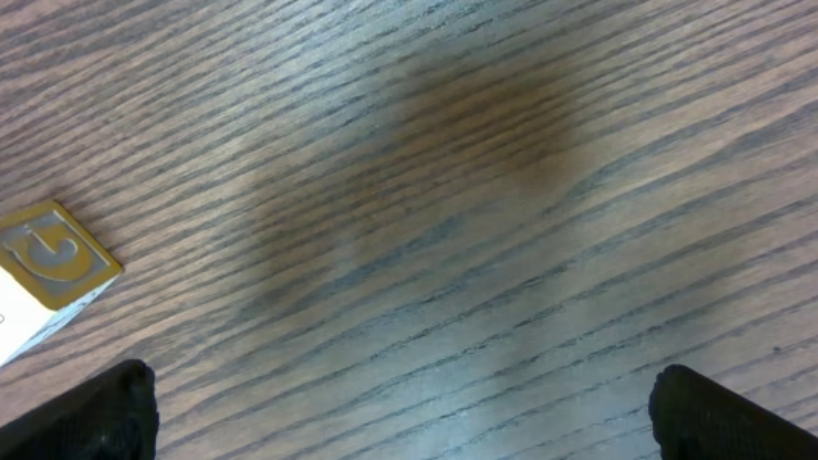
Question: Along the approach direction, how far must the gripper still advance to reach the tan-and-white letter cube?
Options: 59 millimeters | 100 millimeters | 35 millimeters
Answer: 35 millimeters

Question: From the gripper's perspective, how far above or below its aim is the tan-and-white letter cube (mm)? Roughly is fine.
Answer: Up: 5 millimeters

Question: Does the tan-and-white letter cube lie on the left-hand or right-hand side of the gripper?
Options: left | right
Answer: left

